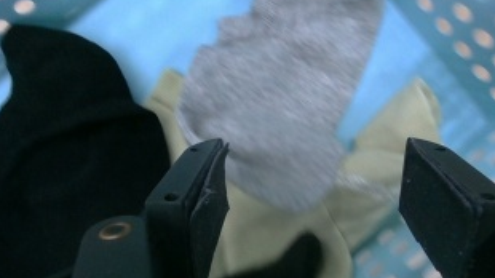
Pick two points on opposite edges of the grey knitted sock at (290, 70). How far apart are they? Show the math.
Physical size ~ 8.1 cm
Edges: (202, 46), (355, 89)
Apparent size = sqrt((355 - 202)**2 + (89 - 46)**2) = 159 px
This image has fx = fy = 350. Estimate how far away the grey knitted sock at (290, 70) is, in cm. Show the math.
Depth = focal length * physical size / apparent size = 350 * 8.1 / 159 = 17.8 cm
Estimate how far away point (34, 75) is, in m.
0.16
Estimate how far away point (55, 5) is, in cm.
16.9
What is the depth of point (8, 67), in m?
0.17
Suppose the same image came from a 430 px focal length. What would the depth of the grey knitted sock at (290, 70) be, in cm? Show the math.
Depth = focal length * physical size / apparent size = 430 * 8.1 / 159 = 21.9 cm
